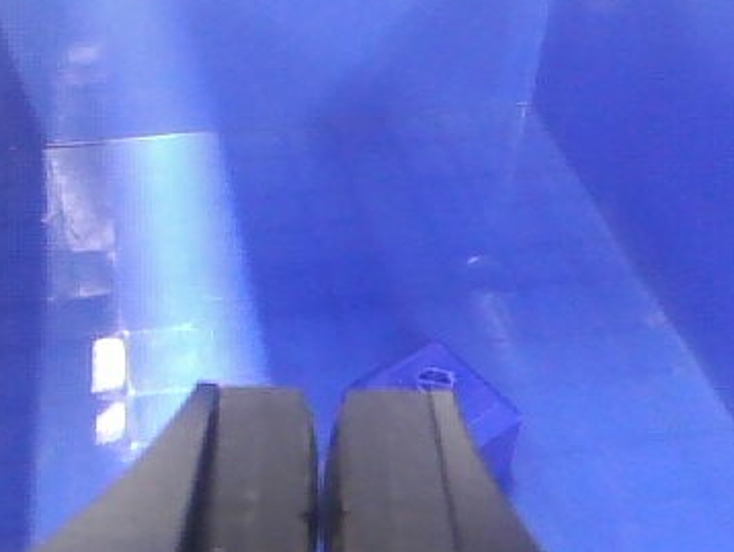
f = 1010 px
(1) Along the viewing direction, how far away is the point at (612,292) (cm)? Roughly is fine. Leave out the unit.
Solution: 50
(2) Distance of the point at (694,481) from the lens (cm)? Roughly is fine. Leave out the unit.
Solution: 42
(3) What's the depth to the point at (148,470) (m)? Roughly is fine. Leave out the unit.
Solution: 0.10
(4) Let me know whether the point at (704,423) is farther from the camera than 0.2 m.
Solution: Yep
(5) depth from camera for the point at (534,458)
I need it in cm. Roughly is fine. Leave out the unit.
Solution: 42
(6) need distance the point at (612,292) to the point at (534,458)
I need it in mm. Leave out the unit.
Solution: 112
